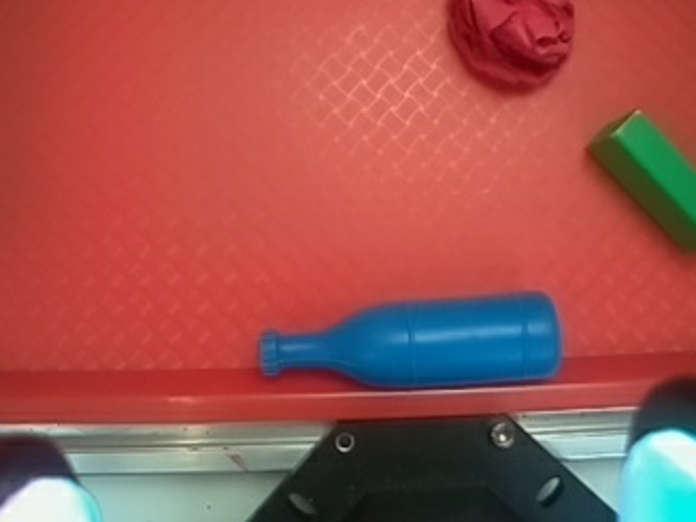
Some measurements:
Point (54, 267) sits two hundred ninety-four millimetres from the camera.
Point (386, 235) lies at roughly two hundred ninety-one millimetres from the camera.
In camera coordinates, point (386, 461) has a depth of two hundred seventy-nine millimetres.
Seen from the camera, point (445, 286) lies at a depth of two hundred ninety-one millimetres.
